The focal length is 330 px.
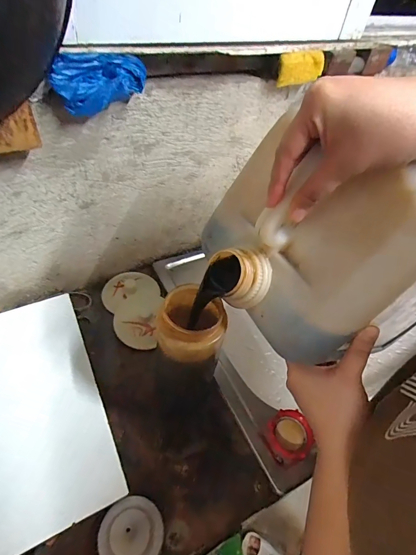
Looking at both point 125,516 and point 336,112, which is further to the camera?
point 125,516

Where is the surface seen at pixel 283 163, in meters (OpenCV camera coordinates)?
(0.055, -0.084, 0.238)

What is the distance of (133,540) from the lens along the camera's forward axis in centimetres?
32.6

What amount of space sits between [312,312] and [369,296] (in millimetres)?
46

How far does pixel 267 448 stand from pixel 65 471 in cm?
23.8

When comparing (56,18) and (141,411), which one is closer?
(56,18)

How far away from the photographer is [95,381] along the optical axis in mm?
433

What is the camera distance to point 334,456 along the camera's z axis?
0.955 feet

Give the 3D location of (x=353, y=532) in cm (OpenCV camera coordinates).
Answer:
(9.2, 16.0, 21.0)

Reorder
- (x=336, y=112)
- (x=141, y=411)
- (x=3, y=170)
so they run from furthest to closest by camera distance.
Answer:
(x=141, y=411) → (x=3, y=170) → (x=336, y=112)

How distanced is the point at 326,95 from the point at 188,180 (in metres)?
0.338

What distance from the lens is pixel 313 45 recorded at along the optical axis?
1.490ft

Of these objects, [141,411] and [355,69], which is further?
[355,69]

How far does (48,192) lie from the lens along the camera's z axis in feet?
1.406

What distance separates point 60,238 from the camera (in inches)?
19.00

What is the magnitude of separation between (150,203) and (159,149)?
0.289 ft

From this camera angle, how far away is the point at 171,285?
0.580 metres

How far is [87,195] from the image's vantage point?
45.7 cm

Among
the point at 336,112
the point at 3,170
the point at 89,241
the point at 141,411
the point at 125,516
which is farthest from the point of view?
the point at 89,241

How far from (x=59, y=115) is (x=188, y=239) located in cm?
30.6

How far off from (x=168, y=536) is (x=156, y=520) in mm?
23

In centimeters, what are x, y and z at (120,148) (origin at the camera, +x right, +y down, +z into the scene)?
(-11.8, -17.3, 43.4)

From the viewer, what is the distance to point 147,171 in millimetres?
478
